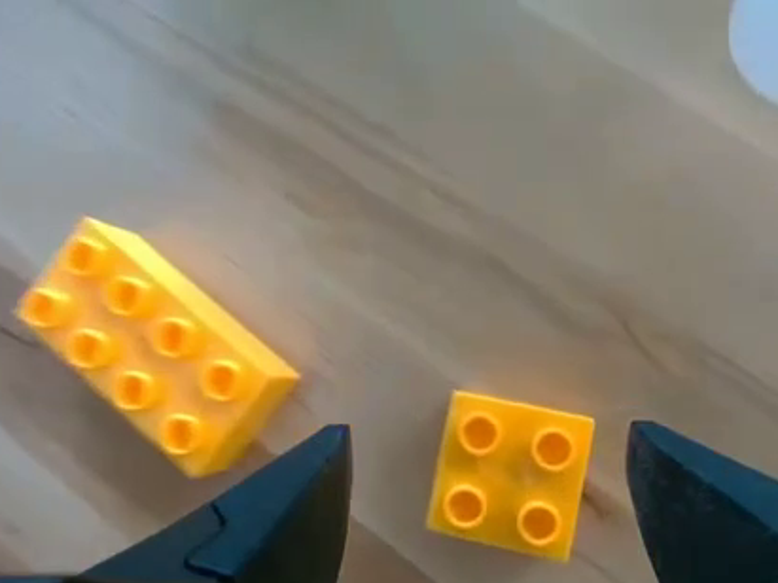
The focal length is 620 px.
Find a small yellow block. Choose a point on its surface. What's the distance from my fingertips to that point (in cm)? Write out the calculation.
Where the fingertips would meet: at (497, 447), depth ≈ 10.9 cm
Small yellow block: at (146, 337), depth ≈ 14.8 cm
Ahead = object depth - fingertip depth = 14.8 - 10.9 = 3.9 cm
Right of the fingertips ≈ -8.1 cm
Down from the fingertips ≈ -2.0 cm
Total distance = sqrt(ahead^2 + right^2 + down^2) = sqrt(3.9^2 + (-8.1)^2 + (-2.0)^2) = 9.2 cm
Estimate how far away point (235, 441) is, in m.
0.15
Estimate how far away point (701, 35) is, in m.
0.15
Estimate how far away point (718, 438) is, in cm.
14.7
